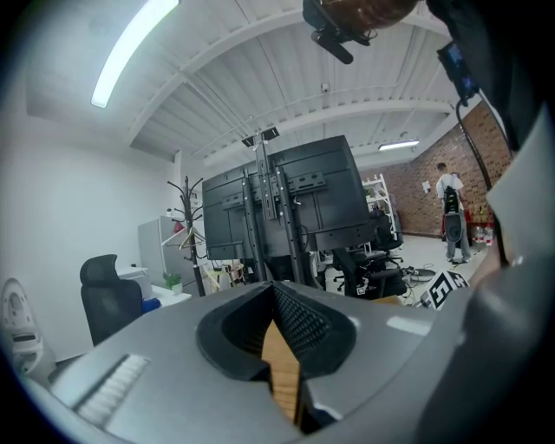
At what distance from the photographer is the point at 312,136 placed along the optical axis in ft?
8.036

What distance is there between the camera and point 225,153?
2328mm

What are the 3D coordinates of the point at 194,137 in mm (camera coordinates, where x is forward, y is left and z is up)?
(1851, 1416, 1450)

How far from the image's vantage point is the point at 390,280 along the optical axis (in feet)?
2.733

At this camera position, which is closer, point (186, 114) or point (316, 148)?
point (316, 148)

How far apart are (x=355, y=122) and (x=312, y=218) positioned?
2779 mm

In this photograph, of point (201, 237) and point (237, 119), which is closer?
point (201, 237)

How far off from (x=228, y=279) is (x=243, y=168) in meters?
1.667

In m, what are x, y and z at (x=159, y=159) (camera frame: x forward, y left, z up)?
(1.771, 2.083, 1.100)

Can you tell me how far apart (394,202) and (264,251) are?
484.7 centimetres

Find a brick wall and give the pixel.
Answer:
(431, 192)

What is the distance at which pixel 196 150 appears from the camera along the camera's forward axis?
7.233 ft

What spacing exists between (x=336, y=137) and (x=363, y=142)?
3264 mm

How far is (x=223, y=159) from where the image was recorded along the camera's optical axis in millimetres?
2435

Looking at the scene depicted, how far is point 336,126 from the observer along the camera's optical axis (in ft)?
7.097

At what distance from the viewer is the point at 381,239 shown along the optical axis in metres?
2.145

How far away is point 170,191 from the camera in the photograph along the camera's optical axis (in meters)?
1.939

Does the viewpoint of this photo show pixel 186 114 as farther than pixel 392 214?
No
